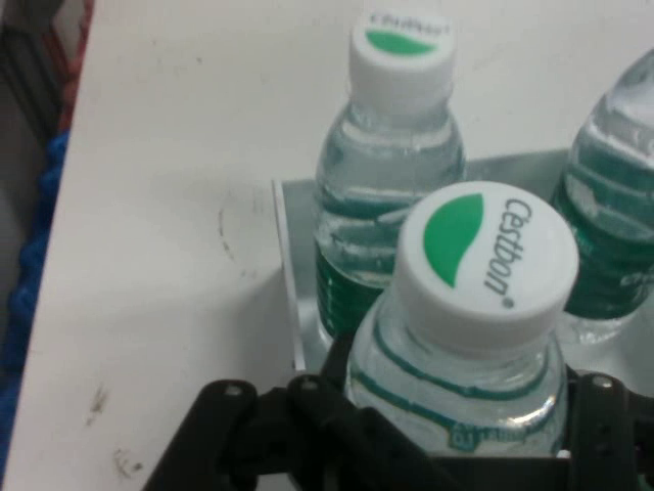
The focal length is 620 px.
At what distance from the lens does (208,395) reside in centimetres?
13.0

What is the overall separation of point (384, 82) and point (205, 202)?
0.797 ft

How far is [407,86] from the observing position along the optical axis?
0.188m

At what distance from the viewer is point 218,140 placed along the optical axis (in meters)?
0.442

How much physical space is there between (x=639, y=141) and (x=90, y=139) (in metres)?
0.357

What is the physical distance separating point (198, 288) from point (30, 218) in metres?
0.460

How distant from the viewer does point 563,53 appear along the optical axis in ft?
1.593

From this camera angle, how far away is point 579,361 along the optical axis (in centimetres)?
33.2

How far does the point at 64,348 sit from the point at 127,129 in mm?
175

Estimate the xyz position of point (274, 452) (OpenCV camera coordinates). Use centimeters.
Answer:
(-1.1, 4.3, 12.8)

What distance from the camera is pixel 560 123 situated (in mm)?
441

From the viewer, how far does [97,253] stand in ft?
1.263

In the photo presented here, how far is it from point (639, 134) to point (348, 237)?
0.378ft

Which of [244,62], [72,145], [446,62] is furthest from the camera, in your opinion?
[244,62]

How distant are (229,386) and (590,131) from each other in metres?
0.188

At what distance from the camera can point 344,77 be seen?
1.568 ft

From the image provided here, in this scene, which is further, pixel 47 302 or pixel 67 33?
pixel 67 33

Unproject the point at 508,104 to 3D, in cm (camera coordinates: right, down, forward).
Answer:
(13.1, -10.2, 45.3)

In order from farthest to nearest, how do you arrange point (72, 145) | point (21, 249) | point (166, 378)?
point (21, 249), point (72, 145), point (166, 378)

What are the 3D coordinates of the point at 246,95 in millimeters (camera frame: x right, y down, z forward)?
(-61, -113, 469)

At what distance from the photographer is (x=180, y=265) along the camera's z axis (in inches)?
14.90

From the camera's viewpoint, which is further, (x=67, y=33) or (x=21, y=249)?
(x=67, y=33)

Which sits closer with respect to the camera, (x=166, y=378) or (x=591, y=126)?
(x=591, y=126)
